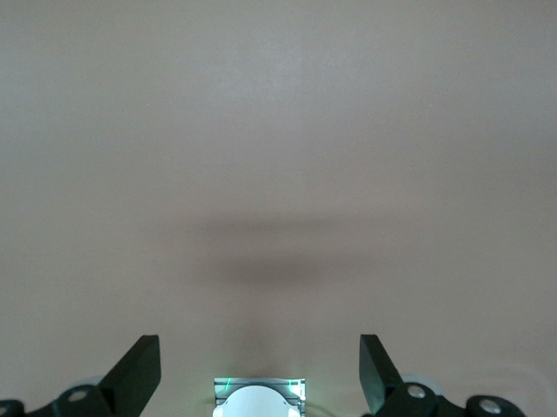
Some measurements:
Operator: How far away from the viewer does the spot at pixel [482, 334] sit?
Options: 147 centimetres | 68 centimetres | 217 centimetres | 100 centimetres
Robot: 68 centimetres
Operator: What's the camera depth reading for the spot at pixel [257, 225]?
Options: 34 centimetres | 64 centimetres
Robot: 64 centimetres
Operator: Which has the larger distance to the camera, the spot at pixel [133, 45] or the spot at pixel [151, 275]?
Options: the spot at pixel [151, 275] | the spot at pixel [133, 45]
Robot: the spot at pixel [151, 275]
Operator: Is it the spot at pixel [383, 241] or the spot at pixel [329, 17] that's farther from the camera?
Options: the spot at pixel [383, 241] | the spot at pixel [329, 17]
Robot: the spot at pixel [383, 241]
